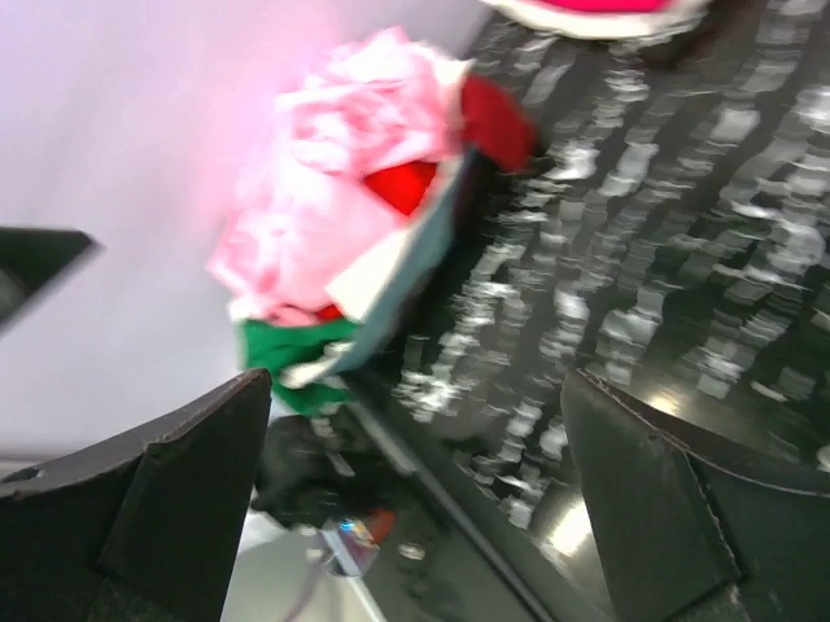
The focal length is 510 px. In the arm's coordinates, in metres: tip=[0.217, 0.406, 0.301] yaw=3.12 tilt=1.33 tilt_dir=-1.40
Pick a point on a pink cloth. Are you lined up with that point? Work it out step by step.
Pink cloth: pixel (370, 113)
Where the gripper would land if lowered vertically: (673, 464)
Error right in the image ~ -0.186 m
Error up in the image ~ 0.343 m
Image right, in the arm's axes = (cos(yaw), sin(yaw)) = (cos(3.12), sin(3.12)) = (-1.000, 0.022)
Image up, in the arm's axes = (-sin(yaw), cos(yaw)) = (-0.022, -1.000)
Move = error right * image right + error up * image up = -0.186 * (-1.000, 0.022) + 0.343 * (-0.022, -1.000) = (0.178, -0.347) m
New position = tip + move = (0.217, 0.406) + (0.178, -0.347) = (0.395, 0.059) m
Distance to move = sqrt(0.178**2 + (-0.347)**2) = 0.390 m
Lined up (within 0.02 m)? 0.390 >= 0.02, so no
